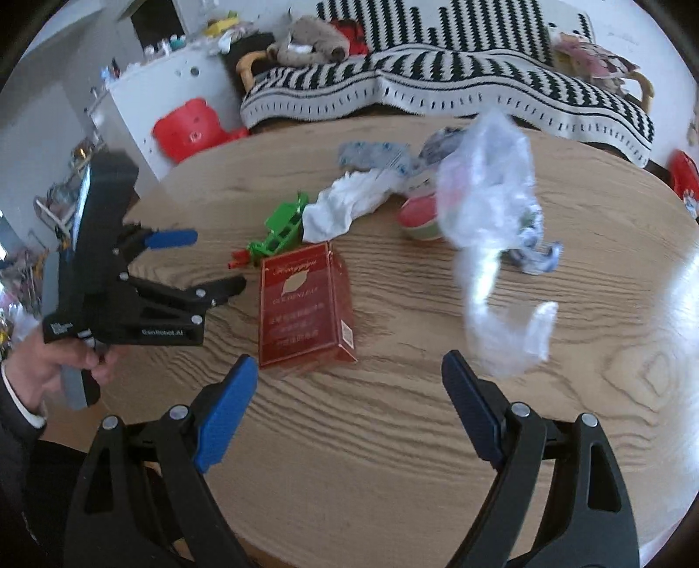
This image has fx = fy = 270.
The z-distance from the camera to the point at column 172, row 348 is 200 millimetres.
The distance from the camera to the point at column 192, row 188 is 396 millimetres.
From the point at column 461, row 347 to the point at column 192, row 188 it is 476 millimetres.
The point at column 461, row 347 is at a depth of 154 millimetres.
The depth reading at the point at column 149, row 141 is 875 millimetres.
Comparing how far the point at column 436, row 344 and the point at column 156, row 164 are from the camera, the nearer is the point at column 436, row 344.
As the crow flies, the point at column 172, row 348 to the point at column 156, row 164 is 1264 millimetres.
